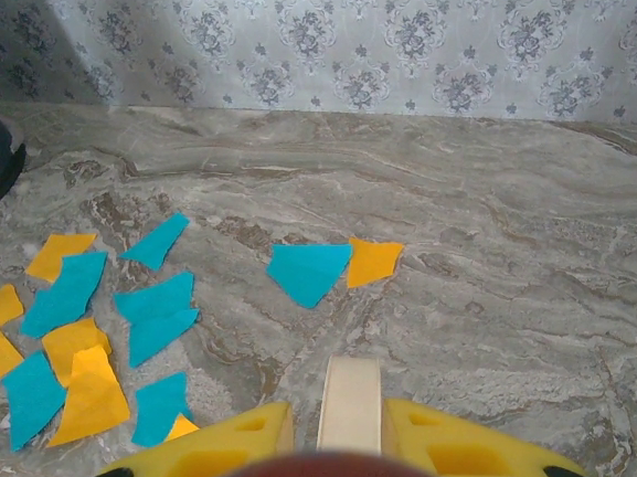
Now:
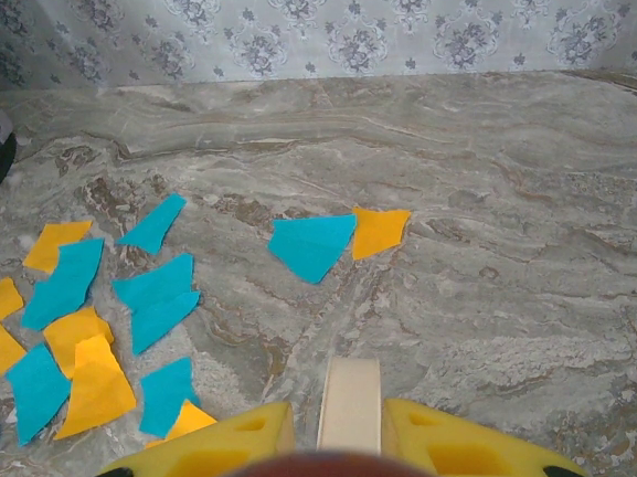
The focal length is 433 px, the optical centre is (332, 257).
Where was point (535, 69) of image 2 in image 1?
[526, 118]
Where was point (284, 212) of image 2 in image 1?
[283, 238]
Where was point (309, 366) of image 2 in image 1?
[300, 387]
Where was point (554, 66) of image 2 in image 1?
[543, 117]
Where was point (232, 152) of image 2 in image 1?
[236, 177]
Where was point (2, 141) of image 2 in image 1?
[13, 151]
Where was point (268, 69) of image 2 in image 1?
[275, 100]
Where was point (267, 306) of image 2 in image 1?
[263, 327]
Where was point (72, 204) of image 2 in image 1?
[77, 217]
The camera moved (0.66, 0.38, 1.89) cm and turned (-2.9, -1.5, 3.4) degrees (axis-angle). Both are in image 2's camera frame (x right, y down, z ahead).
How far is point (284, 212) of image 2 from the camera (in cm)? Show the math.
Match in image 1: (283, 238)
Lens distortion: small
With the camera's turn undone = (283, 238) rotated by (2.9, 1.5, -3.4) degrees = (293, 219)
Shift in x = 293 - 284 = 9 px, too small to triangulate
Depth ≈ 40.4 cm
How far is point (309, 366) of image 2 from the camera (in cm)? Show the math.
Match in image 1: (300, 387)
Lens distortion: small
With the camera's turn undone = (300, 387) rotated by (2.9, 1.5, -3.4) degrees = (319, 365)
Shift in x = 319 - 309 = 10 px
Pixels from centre = 319 - 332 = -13 px
Depth = (focal length × move right - pixels from centre × move ahead) / shift = (433 × 0.66 - (-13) × 1.89) / 10 = (285.78 - (-24.57)) / 10 = 310.35 / 10 = 31.0 cm
